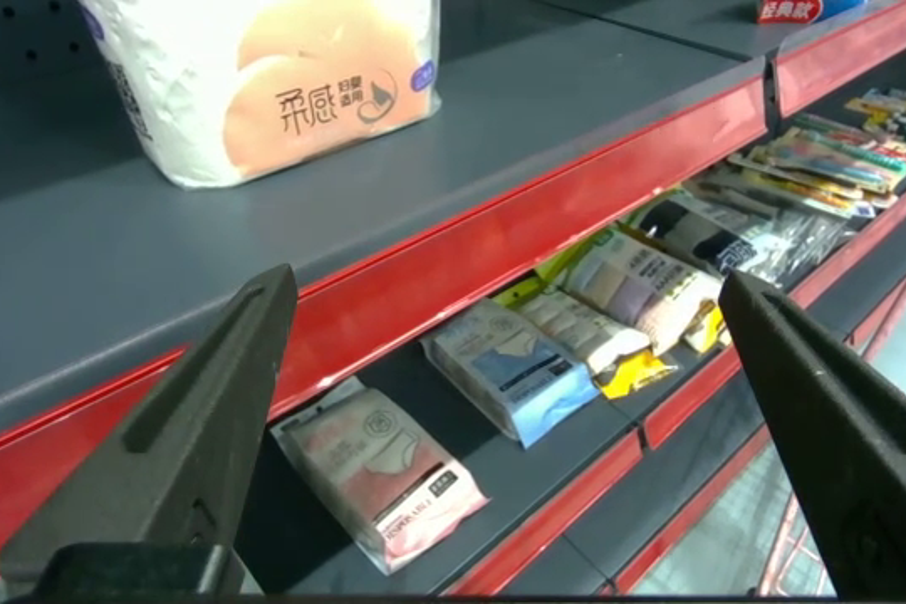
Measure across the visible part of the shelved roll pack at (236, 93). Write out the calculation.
Real span ~ 15.1 cm
Edges: (121, 93), (433, 93)
Span in the image = 433 - 121 = 312 px
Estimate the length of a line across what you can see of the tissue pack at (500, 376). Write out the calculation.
Real span ~ 12.8 cm
Edges: (474, 403), (544, 333)
Span in the image = sqrt((544 - 474)**2 + (403 - 333)**2) = 99 px
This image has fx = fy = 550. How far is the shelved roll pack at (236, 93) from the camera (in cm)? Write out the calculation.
Depth = focal length * real span / span in the image = 550 * 15.1 / 312 = 26.6 cm
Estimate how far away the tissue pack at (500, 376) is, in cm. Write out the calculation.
Depth = focal length * real span / span in the image = 550 * 12.8 / 99 = 71.1 cm
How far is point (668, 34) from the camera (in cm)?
42.4
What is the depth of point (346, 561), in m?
0.556
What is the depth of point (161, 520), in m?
0.070
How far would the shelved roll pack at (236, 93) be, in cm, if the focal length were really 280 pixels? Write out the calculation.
Depth = focal length * real span / span in the image = 280 * 15.1 / 312 = 13.6 cm
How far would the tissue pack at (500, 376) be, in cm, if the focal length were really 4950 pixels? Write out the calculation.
Depth = focal length * real span / span in the image = 4950 * 12.8 / 99 = 640.0 cm
